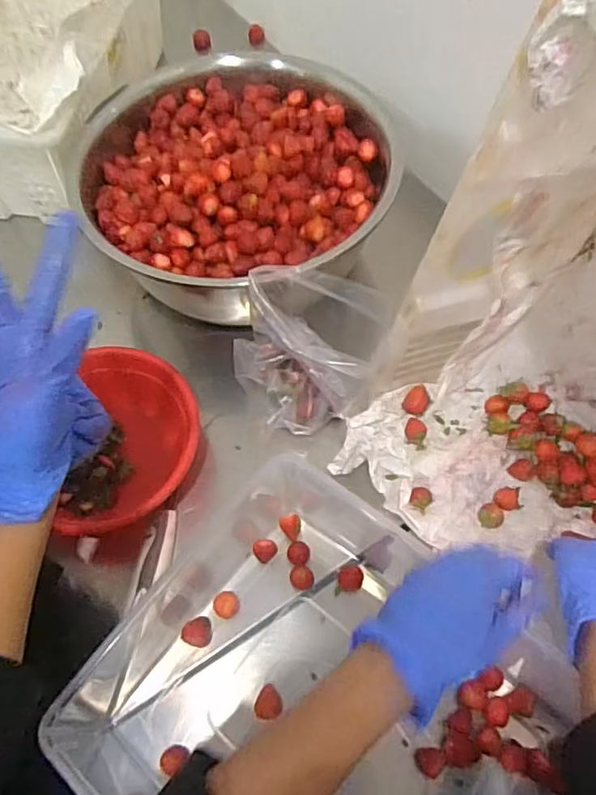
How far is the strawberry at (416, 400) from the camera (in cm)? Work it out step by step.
Opposite edges: (417, 385), (417, 416)
Physical span ≈ 3.4 cm
Span in pixels = 416 - 385 = 31 px
Focal length ≈ 590 px
Depth = focal length · physical span / span in pixels = 590 · 3.4 / 31 = 64.7 cm
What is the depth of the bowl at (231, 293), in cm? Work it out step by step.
Opposite edges: (66, 188), (399, 188)
Physical span ≈ 38.3 cm
Span in pixels = 399 - 66 = 333 px
Depth = focal length · physical span / span in pixels = 590 · 38.3 / 333 = 67.9 cm
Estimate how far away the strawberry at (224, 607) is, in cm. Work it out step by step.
Opposite edges: (226, 591), (226, 620)
Physical span ≈ 2.7 cm
Span in pixels = 620 - 591 = 29 px
Depth = focal length · physical span / span in pixels = 590 · 2.7 / 29 = 54.9 cm
